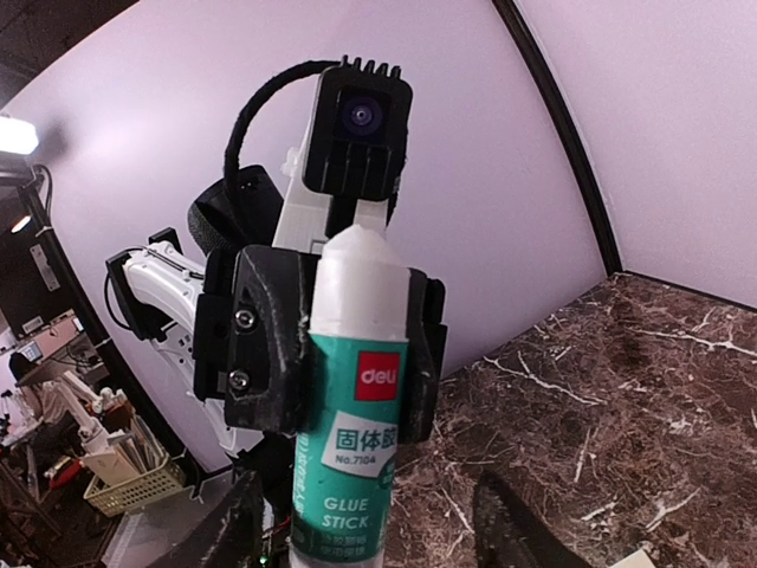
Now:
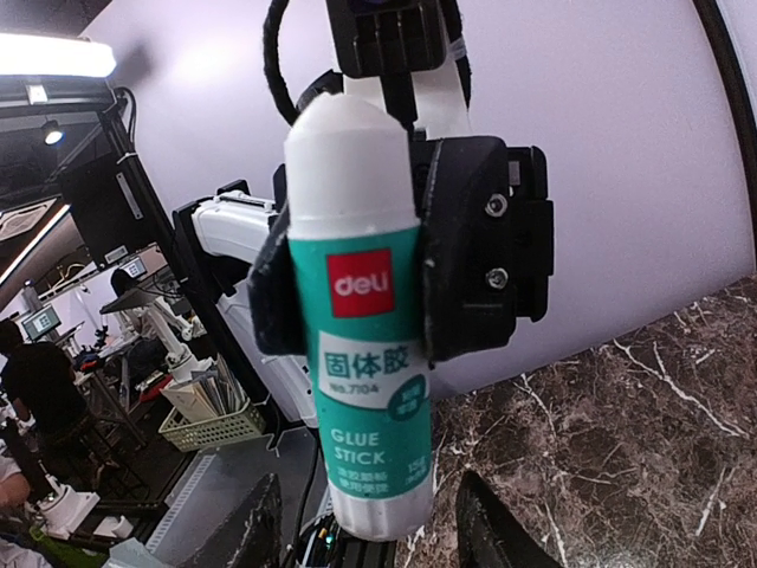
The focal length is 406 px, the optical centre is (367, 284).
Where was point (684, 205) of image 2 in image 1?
[530, 236]
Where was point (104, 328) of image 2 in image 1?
[6, 416]
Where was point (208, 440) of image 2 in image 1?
[133, 501]
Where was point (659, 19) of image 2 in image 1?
[498, 86]
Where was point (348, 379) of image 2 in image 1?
moved
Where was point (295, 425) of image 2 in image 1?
[213, 474]
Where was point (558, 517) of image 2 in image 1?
[455, 496]
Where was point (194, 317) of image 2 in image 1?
[104, 389]
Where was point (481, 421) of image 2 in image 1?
hidden
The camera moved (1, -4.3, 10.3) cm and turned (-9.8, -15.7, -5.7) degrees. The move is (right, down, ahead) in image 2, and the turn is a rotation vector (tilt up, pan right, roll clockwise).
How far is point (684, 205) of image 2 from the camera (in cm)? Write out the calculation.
Same point in image 1: (530, 236)
Lens distortion: too large to triangulate
Depth by eye ≈ 51.4 cm
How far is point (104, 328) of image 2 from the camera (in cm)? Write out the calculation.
Same point in image 1: (6, 416)
Lens distortion: too large to triangulate
Depth by eye ≈ 320.2 cm
